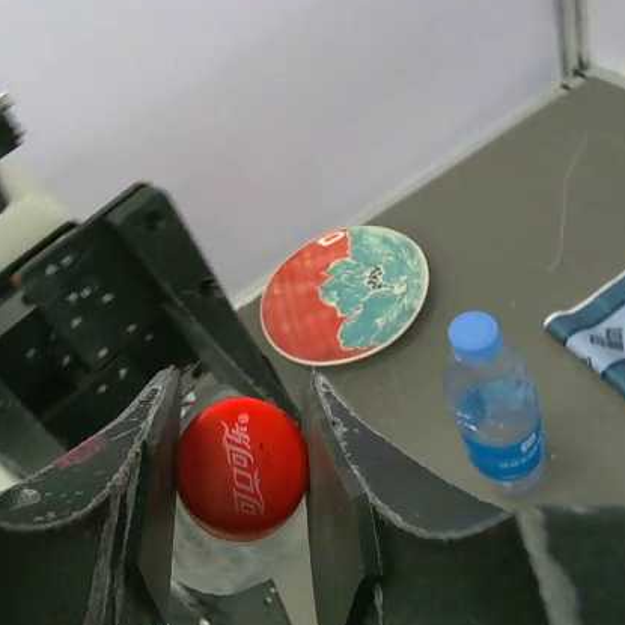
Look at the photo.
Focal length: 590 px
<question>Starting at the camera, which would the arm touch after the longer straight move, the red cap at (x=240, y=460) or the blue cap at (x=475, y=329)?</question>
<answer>the blue cap</answer>
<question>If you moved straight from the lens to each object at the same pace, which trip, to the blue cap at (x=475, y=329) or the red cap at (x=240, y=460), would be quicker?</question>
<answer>the red cap</answer>
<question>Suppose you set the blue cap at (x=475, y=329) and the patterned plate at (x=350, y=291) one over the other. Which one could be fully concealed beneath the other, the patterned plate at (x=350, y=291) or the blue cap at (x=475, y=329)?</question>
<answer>the blue cap</answer>
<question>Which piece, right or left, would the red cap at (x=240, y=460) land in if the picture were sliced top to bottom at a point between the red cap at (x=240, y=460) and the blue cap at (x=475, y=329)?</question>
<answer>left</answer>
